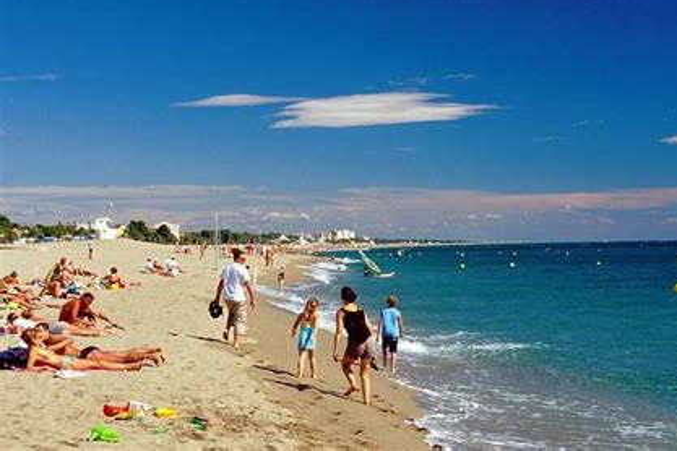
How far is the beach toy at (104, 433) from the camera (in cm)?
757.8
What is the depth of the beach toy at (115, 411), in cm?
853.1
